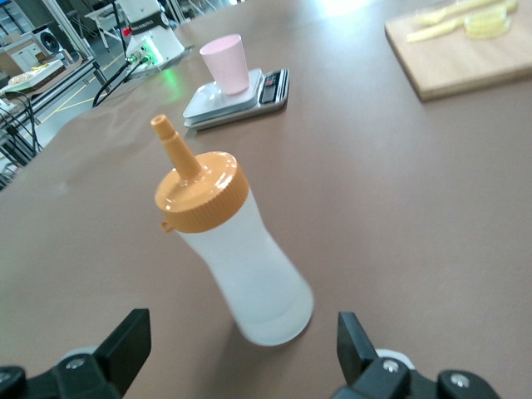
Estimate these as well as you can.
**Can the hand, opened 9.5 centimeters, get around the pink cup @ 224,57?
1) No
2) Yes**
2

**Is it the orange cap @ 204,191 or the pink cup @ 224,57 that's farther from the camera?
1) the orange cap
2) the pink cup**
2

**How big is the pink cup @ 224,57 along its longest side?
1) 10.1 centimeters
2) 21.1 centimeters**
1

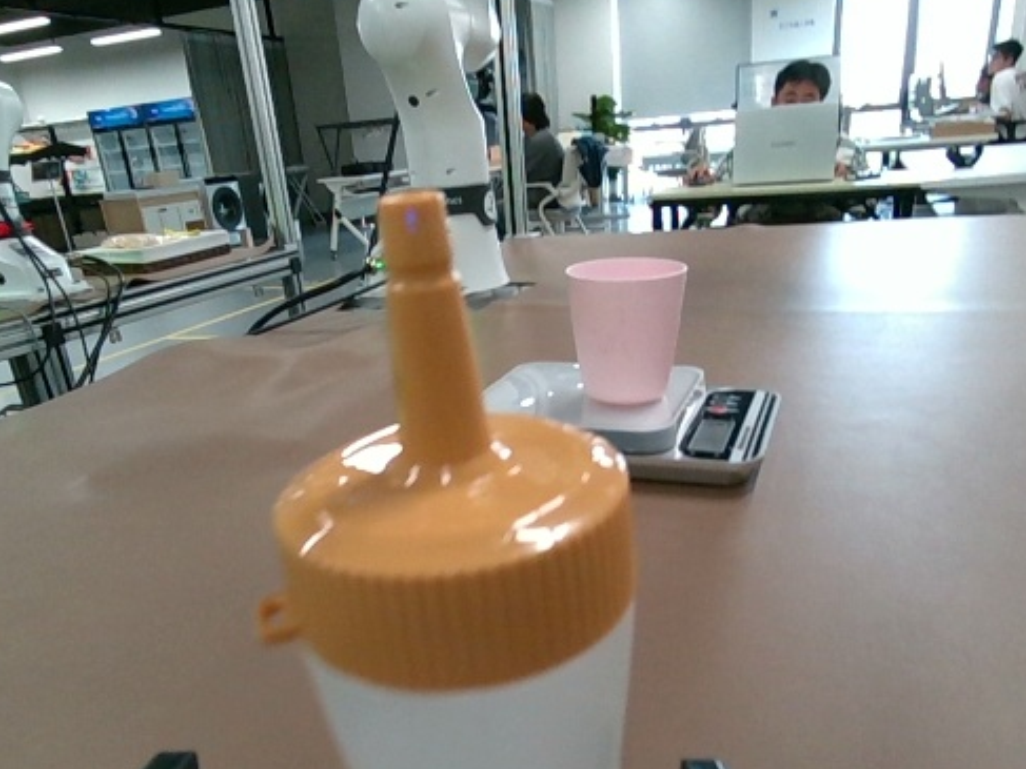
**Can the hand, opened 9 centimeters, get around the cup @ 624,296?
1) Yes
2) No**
1

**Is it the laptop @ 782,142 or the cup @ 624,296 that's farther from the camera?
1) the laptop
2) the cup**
1

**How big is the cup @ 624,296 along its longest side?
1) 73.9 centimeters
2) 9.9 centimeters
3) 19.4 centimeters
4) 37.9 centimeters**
2

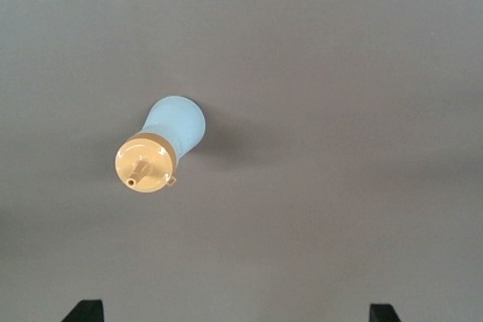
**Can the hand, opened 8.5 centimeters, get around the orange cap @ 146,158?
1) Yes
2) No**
1

